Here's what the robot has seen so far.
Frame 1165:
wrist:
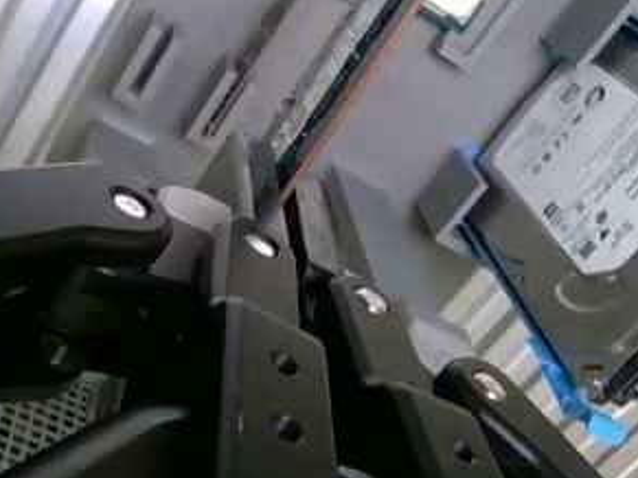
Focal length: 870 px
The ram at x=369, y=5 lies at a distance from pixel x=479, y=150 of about 269mm.
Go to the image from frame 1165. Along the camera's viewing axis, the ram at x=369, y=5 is 149mm out.
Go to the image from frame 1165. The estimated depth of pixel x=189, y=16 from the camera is 362mm.
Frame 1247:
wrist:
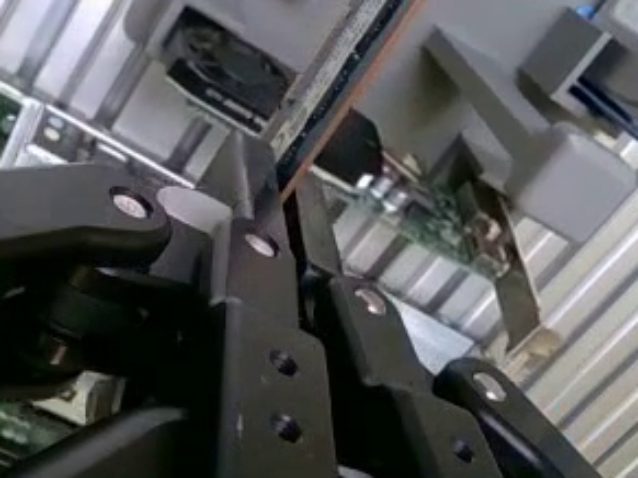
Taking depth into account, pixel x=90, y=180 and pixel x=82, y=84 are 284mm apart.
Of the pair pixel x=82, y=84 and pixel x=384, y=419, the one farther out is pixel x=82, y=84.
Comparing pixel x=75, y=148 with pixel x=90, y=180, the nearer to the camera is pixel x=90, y=180.
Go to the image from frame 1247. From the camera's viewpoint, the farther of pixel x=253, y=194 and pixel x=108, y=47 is pixel x=108, y=47.
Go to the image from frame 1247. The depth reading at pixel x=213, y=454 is 76mm.
